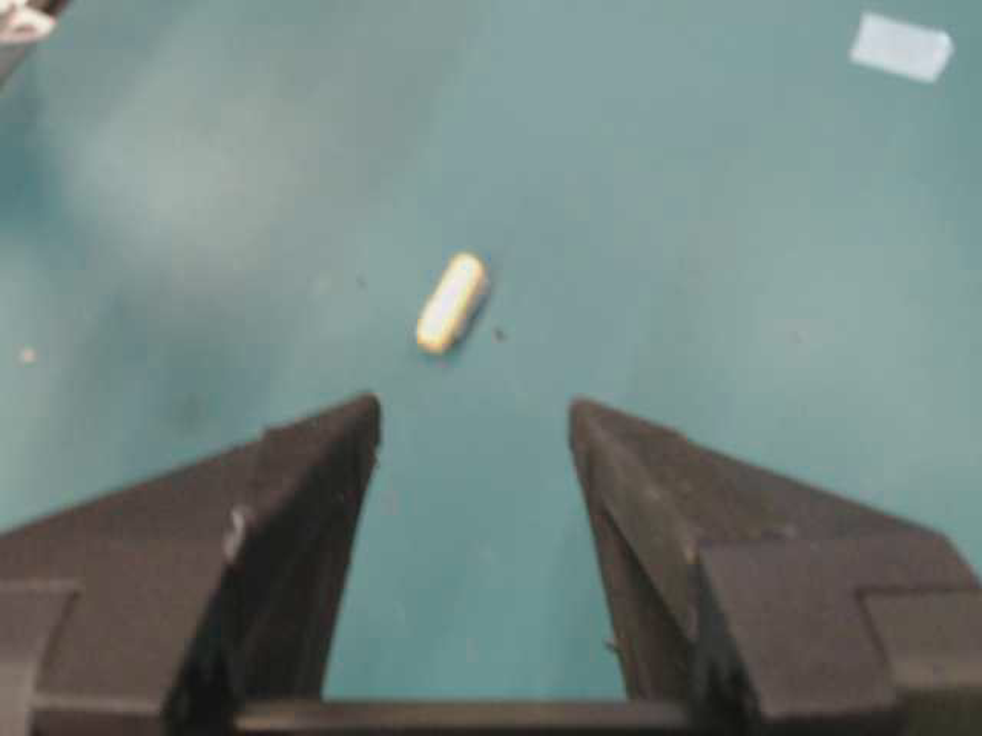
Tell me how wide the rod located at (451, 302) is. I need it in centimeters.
Around 1.3 cm.
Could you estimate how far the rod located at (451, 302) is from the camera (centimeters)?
Around 23.7 cm.
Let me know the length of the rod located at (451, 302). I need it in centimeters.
Around 2.7 cm.
